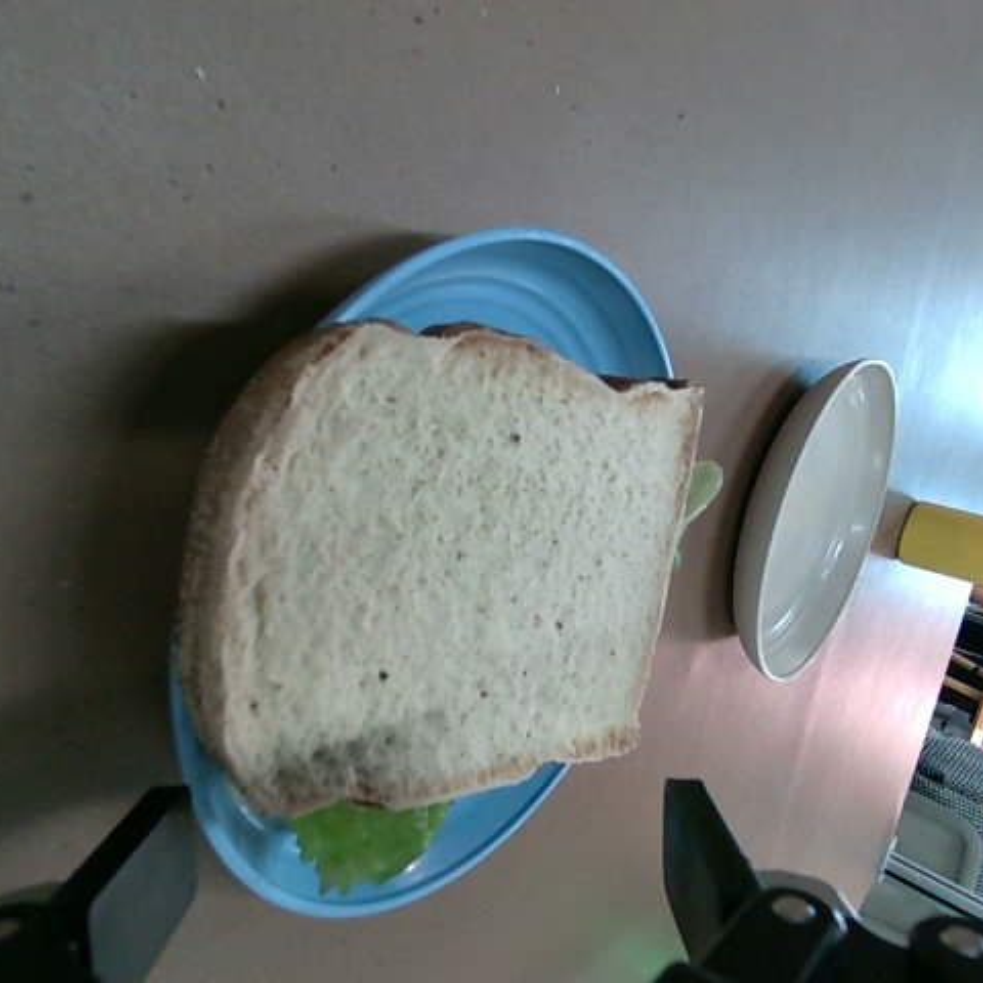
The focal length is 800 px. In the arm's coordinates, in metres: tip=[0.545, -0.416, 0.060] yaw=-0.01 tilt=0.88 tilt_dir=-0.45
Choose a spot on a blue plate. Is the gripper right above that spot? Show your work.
Blue plate: pixel (519, 277)
Spot straight below the gripper: (399, 776)
Error right in the picture ~ 0.091 m
Error up in the picture ~ 0.090 m
Picture right, in the arm's axes = (cos(yaw), sin(yaw)) = (cos(-0.01), sin(-0.01)) = (1.000, -0.010)
Picture up, in the arm's axes = (-sin(yaw), cos(yaw)) = (0.010, 1.000)
Move = error right * picture right + error up * picture up = 0.091 * (1.000, -0.010) + 0.090 * (0.010, 1.000) = (0.092, 0.089) m
Target = tip + move = (0.545, -0.416) + (0.092, 0.089) = (0.637, -0.327) m
Distance to move = sqrt(0.092**2 + 0.089**2) = 0.128 m
Lined up (within 0.02 m)? 0.128 >= 0.02, so no
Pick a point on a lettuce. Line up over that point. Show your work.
Lettuce: pixel (365, 840)
Spot straight below the gripper: (399, 776)
Error right in the picture ~ -0.002 m
Error up in the picture ~ -0.025 m
Picture right, in the arm's axes = (cos(yaw), sin(yaw)) = (cos(-0.01), sin(-0.01)) = (1.000, -0.010)
Picture up, in the arm's axes = (-sin(yaw), cos(yaw)) = (0.010, 1.000)
Move = error right * picture right + error up * picture up = -0.002 * (1.000, -0.010) + (-0.025) * (0.010, 1.000) = (-0.002, -0.025) m
Target = tip + move = (0.545, -0.416) + (-0.002, -0.025) = (0.543, -0.441) m
Distance to move = sqrt((-0.002)**2 + (-0.025)**2) = 0.025 m
Lined up before moving (within 0.02 m)? 0.025 >= 0.02, so no
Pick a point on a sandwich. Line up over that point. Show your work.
Sandwich: pixel (437, 574)
Spot straight below the gripper: (399, 776)
Error right in the picture ~ 0.018 m
Error up in the picture ~ 0.042 m
Picture right, in the arm's axes = (cos(yaw), sin(yaw)) = (cos(-0.01), sin(-0.01)) = (1.000, -0.010)
Picture up, in the arm's axes = (-sin(yaw), cos(yaw)) = (0.010, 1.000)
Move = error right * picture right + error up * picture up = 0.018 * (1.000, -0.010) + 0.042 * (0.010, 1.000) = (0.018, 0.042) m
Target = tip + move = (0.545, -0.416) + (0.018, 0.042) = (0.563, -0.374) m
Distance to move = sqrt(0.018**2 + 0.042**2) = 0.046 m
Lined up before moving (within 0.02 m)? 0.046 >= 0.02, so no
